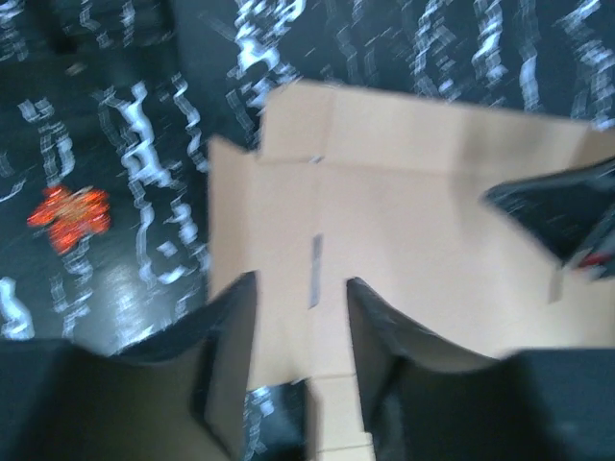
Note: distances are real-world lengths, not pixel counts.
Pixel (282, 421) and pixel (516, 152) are thirteen inches apart.
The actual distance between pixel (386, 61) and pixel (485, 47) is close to four inches.
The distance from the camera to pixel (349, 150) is twelve inches.
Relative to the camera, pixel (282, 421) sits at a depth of twelve inches.
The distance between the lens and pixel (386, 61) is thirteen inches.
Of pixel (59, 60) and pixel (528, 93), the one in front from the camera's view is pixel (59, 60).
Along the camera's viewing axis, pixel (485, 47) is fourteen inches out.
